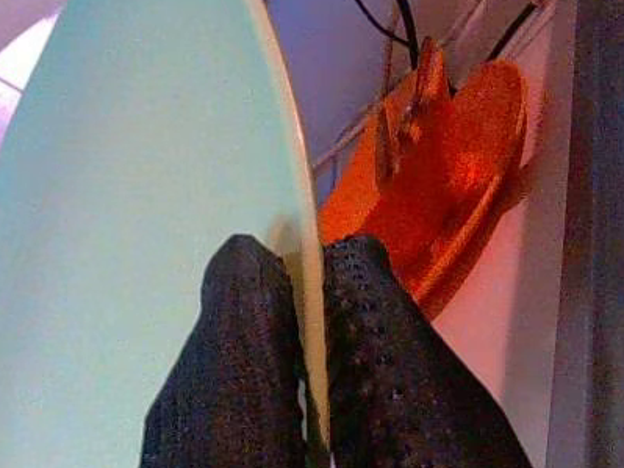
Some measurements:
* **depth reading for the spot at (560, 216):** 27.9 cm
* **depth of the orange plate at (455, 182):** 40.0 cm
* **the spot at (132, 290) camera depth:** 15.4 cm
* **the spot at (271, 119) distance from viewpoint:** 10.8 cm
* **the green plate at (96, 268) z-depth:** 17.1 cm
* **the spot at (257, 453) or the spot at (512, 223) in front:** the spot at (257, 453)
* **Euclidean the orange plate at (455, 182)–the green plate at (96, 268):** 27.6 cm
